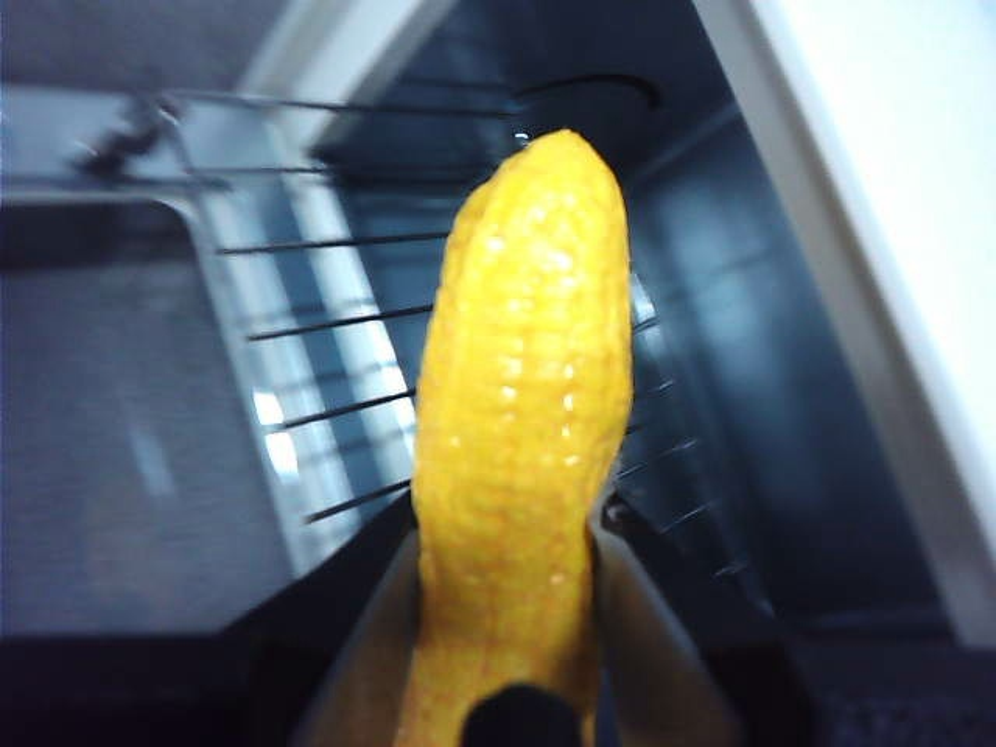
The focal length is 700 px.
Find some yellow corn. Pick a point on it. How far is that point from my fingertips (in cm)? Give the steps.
Where the fingertips would meet: pixel (509, 506), depth ≈ 13.4 cm
Yellow corn: pixel (523, 388), depth ≈ 10.3 cm
Ahead = object depth − fingertip depth = 10.3 − 13.4 = -3.1 cm
Right of the fingertips ≈ 0.2 cm
Down from the fingertips ≈ -2.3 cm
Distance = √(ahead² + right² + down²) = √((-3.1)² + 0.2² + (-2.3)²) = 3.9 cm
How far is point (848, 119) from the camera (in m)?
0.129
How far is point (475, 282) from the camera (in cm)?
10.5
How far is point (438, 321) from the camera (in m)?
0.111
